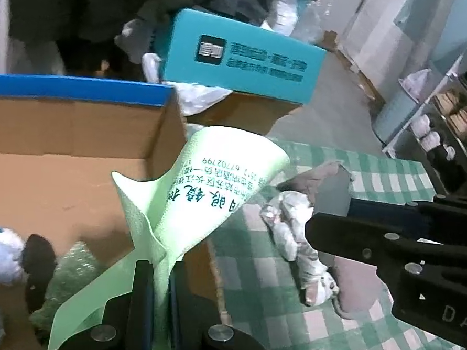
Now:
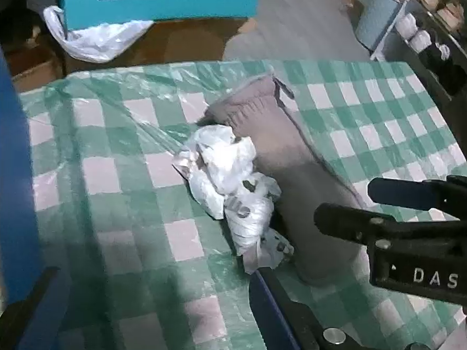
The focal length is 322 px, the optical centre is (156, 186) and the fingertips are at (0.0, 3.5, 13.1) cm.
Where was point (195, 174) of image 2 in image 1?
[279, 225]
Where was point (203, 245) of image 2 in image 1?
[278, 278]
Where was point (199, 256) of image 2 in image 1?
[276, 286]
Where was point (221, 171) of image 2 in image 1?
[301, 225]
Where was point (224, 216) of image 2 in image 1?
[296, 258]
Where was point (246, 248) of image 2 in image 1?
[310, 283]
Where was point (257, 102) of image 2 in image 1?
[327, 180]
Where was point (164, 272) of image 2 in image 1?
[255, 293]
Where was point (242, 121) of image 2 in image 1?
[315, 192]
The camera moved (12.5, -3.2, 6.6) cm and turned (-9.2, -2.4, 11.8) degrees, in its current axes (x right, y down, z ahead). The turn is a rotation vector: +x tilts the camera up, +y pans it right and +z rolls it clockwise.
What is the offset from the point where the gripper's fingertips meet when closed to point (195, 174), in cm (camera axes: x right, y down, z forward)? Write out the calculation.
Match in image 1: (279, 225)
Lens distortion: too large to triangulate
Depth: about 28.3 cm
Right of the camera = (x - centre x) * depth / focal length = (195 - 156) * 28.3 / 322 = 3.4 cm
Down from the camera = (y - centre y) * depth / focal length = (174 - 186) * 28.3 / 322 = -1.1 cm
Offset = (right, down, depth) - fingertips = (3.4, -1.1, 28.3) - (0.0, 3.5, 13.1) = (3.4, -4.6, 15.2) cm
Between the fingers? no
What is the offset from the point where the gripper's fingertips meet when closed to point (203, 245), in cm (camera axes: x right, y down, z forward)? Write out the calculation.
Match in image 1: (278, 278)
Lens distortion: too large to triangulate
Depth: about 27.1 cm
Right of the camera = (x - centre x) * depth / focal length = (203 - 156) * 27.1 / 322 = 4.0 cm
Down from the camera = (y - centre y) * depth / focal length = (245 - 186) * 27.1 / 322 = 5.0 cm
Offset = (right, down, depth) - fingertips = (4.0, 5.0, 27.1) - (0.0, 3.5, 13.1) = (4.0, 1.5, 14.0) cm
Between the fingers? no
